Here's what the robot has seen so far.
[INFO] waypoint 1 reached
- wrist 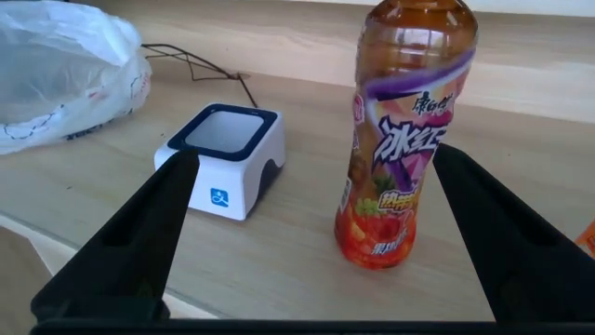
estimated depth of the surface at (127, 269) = 6.9 cm
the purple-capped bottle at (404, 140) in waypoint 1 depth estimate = 16.8 cm
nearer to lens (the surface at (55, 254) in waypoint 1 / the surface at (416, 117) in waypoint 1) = the surface at (416, 117) in waypoint 1
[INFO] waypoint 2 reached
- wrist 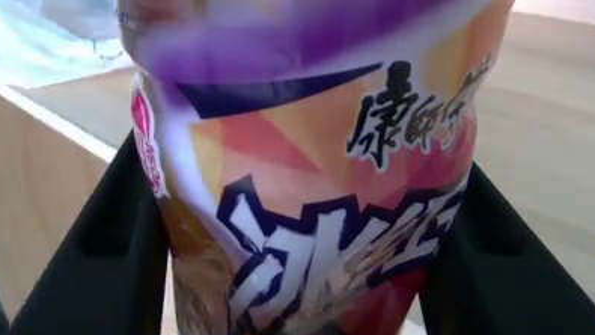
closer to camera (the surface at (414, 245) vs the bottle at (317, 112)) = the bottle at (317, 112)
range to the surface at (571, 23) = 58.3 cm
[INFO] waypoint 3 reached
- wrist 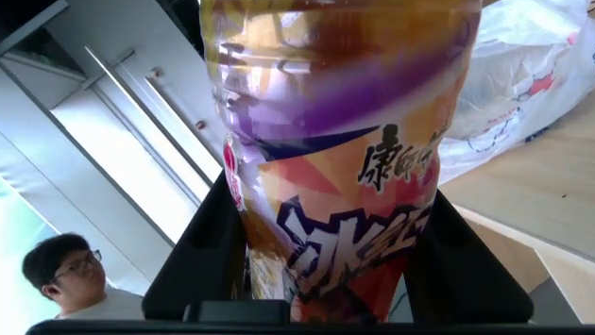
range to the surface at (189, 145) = 276.6 cm
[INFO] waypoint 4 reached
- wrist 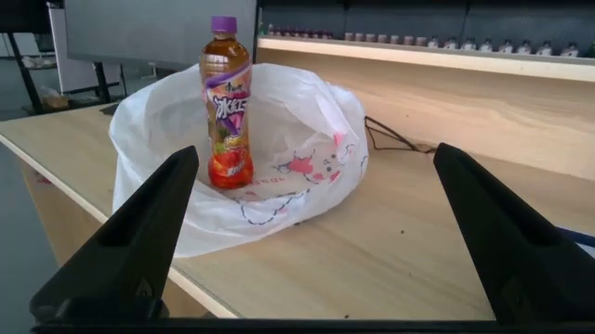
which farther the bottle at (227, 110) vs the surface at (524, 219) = the bottle at (227, 110)
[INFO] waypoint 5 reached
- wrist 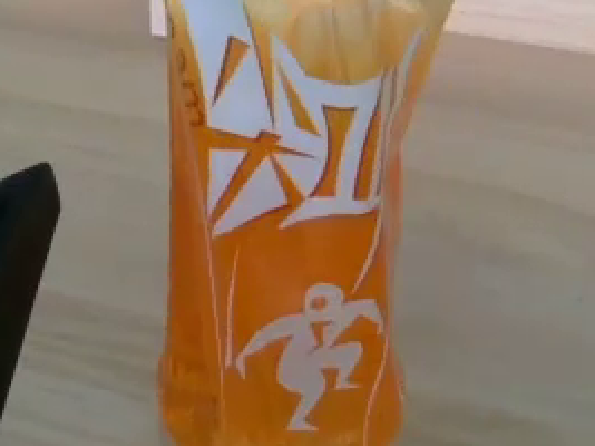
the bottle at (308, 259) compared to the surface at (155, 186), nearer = the bottle at (308, 259)
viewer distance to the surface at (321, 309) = 15.2 cm
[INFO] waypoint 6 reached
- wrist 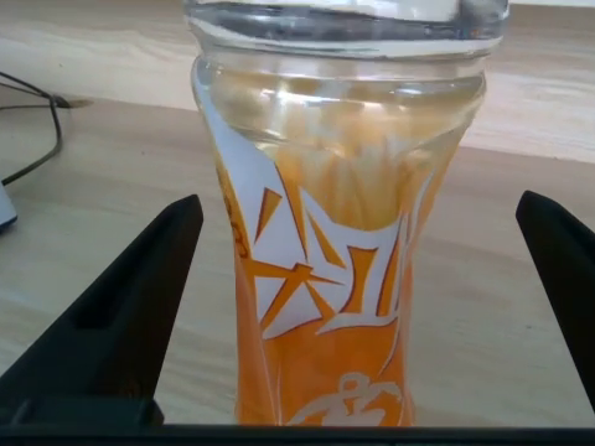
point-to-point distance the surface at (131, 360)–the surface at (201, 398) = 12.8 cm
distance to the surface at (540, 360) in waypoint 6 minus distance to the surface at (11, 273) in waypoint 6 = -8.0 cm
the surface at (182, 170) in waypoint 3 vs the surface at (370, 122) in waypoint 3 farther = the surface at (182, 170) in waypoint 3
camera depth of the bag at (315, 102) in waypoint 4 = 46.4 cm
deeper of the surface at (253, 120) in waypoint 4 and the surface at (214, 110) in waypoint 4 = the surface at (253, 120) in waypoint 4
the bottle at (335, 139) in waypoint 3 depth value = 6.3 cm
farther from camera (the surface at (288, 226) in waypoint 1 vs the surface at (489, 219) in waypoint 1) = the surface at (288, 226) in waypoint 1
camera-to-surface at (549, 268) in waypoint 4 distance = 6.8 cm
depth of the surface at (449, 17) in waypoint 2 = 6.3 cm
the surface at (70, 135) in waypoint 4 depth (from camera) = 59.2 cm
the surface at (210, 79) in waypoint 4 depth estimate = 35.8 cm
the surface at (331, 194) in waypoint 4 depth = 35.4 cm
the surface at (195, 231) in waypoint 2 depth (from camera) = 8.2 cm
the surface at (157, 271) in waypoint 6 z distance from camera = 9.0 cm
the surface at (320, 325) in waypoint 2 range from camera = 8.8 cm
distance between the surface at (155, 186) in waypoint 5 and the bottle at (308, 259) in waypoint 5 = 20.5 cm
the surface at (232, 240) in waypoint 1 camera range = 27.0 cm
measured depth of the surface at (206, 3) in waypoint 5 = 11.5 cm
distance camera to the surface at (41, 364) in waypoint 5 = 24.0 cm
